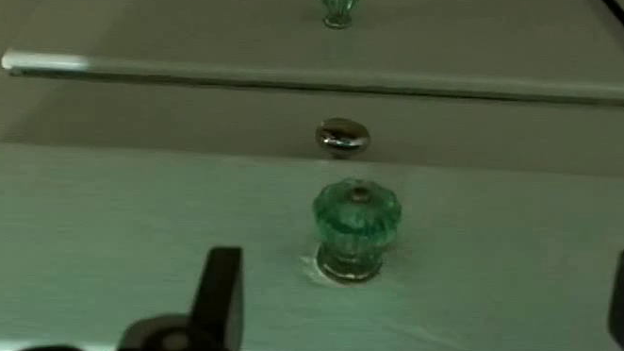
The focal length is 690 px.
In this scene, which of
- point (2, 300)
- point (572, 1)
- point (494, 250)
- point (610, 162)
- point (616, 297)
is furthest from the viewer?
point (572, 1)

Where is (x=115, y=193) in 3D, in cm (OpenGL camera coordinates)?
(-7.7, -0.7, -27.0)

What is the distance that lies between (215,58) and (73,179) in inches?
8.94

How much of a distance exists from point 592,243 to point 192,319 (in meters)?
0.20

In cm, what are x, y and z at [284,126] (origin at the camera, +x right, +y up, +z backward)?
(-1.8, 3.1, -43.8)

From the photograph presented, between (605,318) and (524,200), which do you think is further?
(524,200)

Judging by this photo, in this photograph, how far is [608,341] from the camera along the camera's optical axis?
0.754ft

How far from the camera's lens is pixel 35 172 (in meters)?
0.28

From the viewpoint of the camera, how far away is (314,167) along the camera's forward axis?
29.2cm

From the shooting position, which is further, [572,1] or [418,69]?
[572,1]

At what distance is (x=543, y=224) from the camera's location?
0.904 feet

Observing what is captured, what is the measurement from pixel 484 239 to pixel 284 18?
331mm

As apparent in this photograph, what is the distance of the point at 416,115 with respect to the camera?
458 mm

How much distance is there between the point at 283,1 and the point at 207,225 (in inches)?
14.03

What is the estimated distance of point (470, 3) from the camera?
0.60 m

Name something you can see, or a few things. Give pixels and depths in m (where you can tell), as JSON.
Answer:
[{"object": "green glass knob", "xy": [357, 222]}, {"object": "drawer", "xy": [20, 245], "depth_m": 0.244}]

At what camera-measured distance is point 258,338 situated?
0.717 ft

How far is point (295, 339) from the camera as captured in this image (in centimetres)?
22.0
